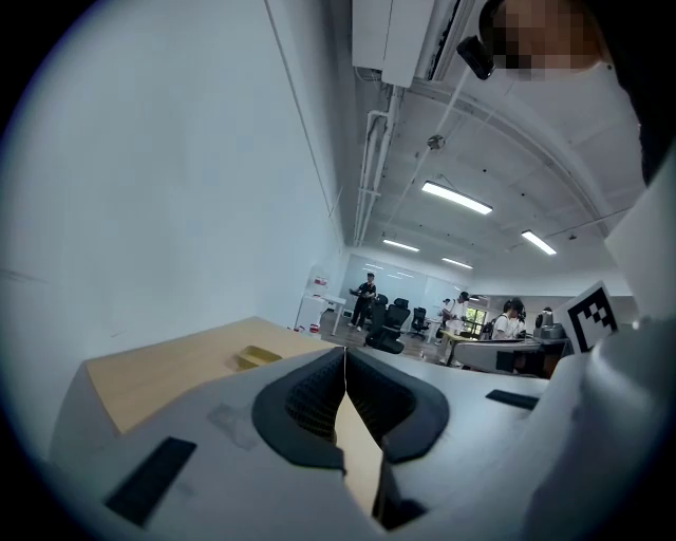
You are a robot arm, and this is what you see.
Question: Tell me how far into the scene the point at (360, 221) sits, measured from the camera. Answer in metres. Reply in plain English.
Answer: From where the picture was taken, the point at (360, 221) is about 3.44 metres away.

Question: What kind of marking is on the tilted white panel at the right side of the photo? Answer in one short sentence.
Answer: It has a blocky black-and-white square marker pattern.

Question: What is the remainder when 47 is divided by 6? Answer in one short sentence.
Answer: The remainder is 5.

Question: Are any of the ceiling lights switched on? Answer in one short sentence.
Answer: Yes, several ceiling lights are glowing.

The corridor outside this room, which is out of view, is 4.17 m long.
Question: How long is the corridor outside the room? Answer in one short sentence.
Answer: The corridor is 4.17 m long.

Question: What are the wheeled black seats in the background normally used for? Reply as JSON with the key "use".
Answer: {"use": "sitting on, usually at a desk"}

